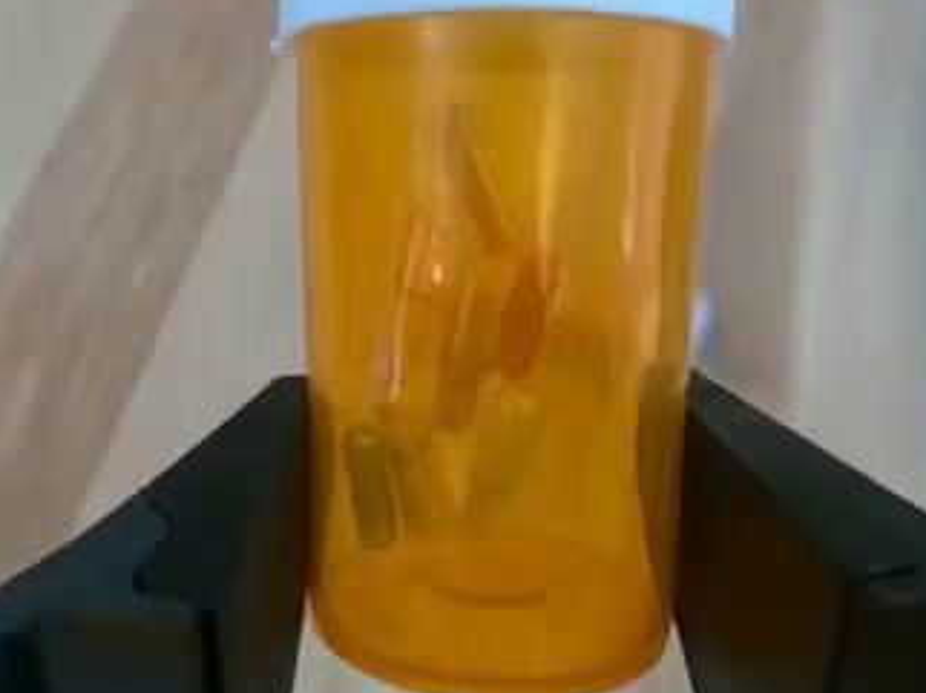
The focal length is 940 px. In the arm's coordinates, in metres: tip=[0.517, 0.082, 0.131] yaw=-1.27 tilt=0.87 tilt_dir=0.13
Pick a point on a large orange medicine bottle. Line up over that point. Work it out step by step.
Large orange medicine bottle: at (504, 314)
Spot straight below the gripper: (471, 412)
Offset right in the image ≈ -0.006 m (measured parallel to the ground, though from here the point appears right of the landing spot)
Offset up in the image ≈ -0.001 m
Image right, in the arm's axes = (cos(yaw), sin(yaw)) = (cos(-1.27), sin(-1.27)) = (0.296, -0.955)
Image up, in the arm's axes = (-sin(yaw), cos(yaw)) = (0.955, 0.296)
Move = offset right × image right + offset up × image up = -0.006 × (0.296, -0.955) + (-0.001) × (0.955, 0.296) = (-0.003, 0.005) m
New position = tip + move = (0.517, 0.082) + (-0.003, 0.005) = (0.514, 0.087) m
Length of the move = √((-0.003)² + 0.005²) = 0.006 m
Already lined up (within 0.02 m)? 0.006 < 0.02, so yes
